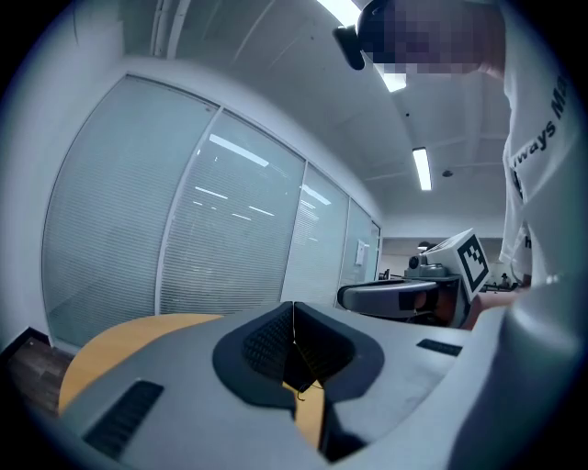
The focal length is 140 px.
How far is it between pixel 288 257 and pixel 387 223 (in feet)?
11.603

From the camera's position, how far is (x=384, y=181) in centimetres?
307.6

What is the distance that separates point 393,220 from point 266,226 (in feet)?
12.504

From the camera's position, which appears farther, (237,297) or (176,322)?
(237,297)

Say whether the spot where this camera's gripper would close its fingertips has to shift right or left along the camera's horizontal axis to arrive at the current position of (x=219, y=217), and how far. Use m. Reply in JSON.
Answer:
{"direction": "left", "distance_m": 0.610}

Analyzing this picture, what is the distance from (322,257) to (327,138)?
1930 mm

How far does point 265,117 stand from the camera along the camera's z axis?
1.283 m

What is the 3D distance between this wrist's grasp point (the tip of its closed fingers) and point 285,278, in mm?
1408

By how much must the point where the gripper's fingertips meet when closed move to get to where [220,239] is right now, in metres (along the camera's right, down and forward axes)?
(-0.596, -0.028, 0.955)

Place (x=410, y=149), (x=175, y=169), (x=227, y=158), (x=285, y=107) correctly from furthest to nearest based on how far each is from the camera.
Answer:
1. (x=410, y=149)
2. (x=285, y=107)
3. (x=227, y=158)
4. (x=175, y=169)

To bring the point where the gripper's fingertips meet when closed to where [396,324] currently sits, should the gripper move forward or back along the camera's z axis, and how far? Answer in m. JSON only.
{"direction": "back", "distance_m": 0.053}

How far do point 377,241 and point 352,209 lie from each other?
5.016 feet

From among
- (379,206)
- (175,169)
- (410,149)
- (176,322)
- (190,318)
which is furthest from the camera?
(379,206)

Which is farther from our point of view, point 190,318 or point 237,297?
point 237,297

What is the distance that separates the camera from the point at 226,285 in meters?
1.080

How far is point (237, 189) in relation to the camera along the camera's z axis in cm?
114.5

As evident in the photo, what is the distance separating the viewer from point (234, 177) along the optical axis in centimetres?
112.6

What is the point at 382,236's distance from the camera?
3.584 m

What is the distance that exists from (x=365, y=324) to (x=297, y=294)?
161.9cm

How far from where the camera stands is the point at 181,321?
1.839 ft

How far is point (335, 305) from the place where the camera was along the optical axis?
206.5cm

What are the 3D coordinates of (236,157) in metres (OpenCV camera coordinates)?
(-0.516, -0.724, 1.127)

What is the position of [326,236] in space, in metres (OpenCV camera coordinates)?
(0.473, 0.005, 1.911)

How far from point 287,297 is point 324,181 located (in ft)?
5.388

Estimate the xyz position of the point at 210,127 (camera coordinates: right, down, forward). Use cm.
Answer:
(-73.3, -97.8, 94.7)

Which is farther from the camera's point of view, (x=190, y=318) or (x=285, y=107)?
(x=285, y=107)

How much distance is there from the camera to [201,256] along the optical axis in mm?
967
